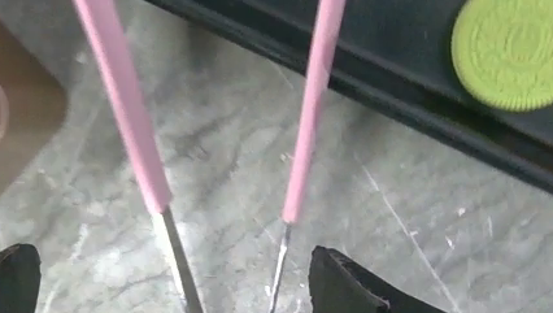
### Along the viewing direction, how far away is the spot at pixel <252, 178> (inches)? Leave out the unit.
8.5

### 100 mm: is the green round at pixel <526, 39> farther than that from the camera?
yes

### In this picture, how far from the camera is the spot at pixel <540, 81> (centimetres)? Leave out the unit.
19.8

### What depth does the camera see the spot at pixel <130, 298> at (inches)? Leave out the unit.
8.8

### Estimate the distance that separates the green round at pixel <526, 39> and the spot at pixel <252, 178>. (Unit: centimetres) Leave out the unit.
10.2

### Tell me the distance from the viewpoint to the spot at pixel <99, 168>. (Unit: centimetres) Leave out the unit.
21.6

